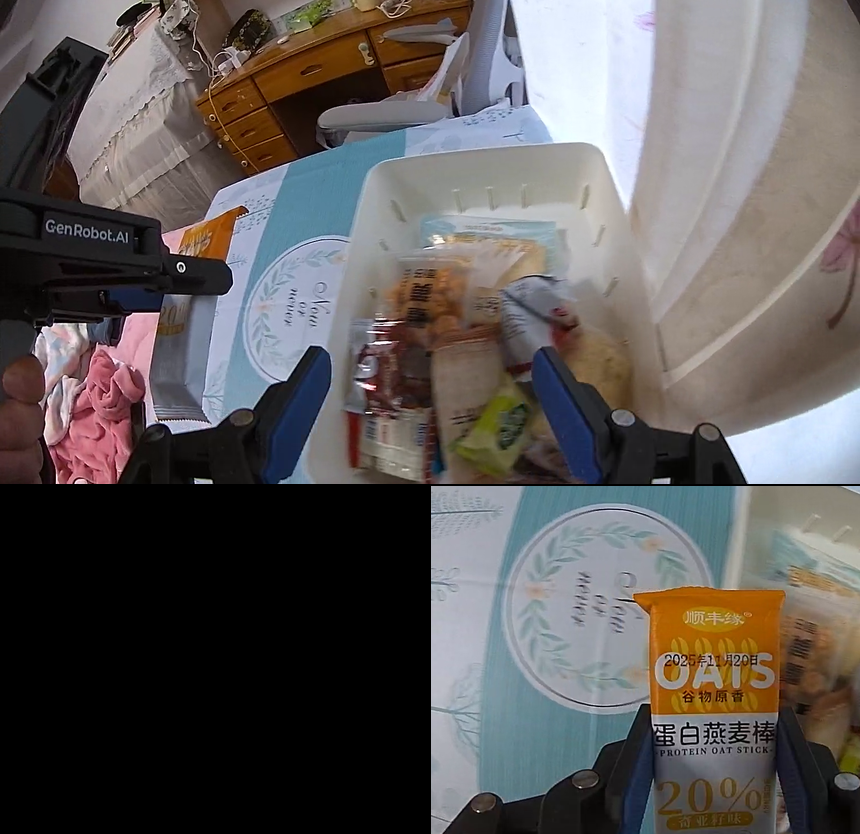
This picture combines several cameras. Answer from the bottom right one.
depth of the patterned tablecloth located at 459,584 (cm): 32.6
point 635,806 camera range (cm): 8.4
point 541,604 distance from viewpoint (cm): 32.3
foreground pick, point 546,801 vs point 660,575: point 546,801
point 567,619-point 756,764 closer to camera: point 756,764
